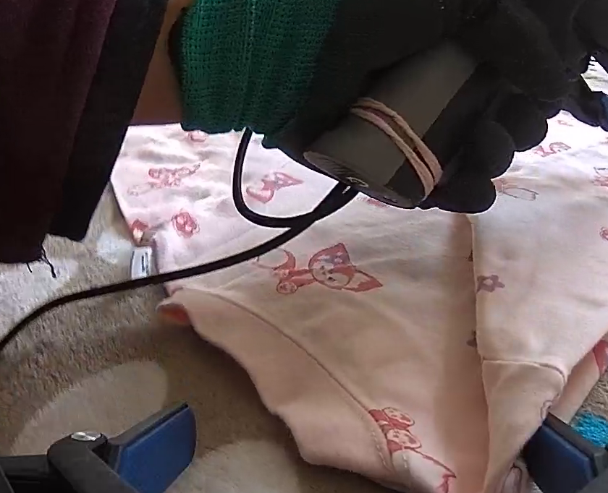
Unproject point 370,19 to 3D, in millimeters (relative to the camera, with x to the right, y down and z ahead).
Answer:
(19, -70, 156)

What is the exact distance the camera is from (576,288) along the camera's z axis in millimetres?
187

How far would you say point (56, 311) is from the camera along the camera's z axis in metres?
0.230

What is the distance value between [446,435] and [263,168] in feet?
0.718

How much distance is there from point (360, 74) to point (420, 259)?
0.091 meters

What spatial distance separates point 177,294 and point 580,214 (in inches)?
7.50

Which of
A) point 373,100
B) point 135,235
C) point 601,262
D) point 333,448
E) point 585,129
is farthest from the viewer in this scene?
point 585,129

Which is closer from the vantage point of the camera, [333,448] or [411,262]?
[333,448]

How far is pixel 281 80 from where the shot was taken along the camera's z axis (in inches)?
6.61

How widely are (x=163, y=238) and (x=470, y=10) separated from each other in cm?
17.0

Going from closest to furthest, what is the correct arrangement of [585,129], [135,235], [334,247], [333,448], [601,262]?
[333,448] → [601,262] → [334,247] → [135,235] → [585,129]

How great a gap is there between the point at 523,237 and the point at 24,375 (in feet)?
0.726

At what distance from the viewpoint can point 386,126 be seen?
167mm

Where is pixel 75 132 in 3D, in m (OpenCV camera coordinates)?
(-0.070, -0.035, 0.152)

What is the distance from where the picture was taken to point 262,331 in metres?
0.192

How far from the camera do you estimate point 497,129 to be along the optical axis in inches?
7.43

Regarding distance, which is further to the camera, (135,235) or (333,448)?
(135,235)

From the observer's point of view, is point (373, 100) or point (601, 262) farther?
point (601, 262)

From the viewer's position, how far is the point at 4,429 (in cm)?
17.6

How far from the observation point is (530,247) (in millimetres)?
214

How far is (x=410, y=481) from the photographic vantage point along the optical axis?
13.2 centimetres

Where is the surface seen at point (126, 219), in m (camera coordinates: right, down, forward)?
(-0.098, -0.016, 0.287)
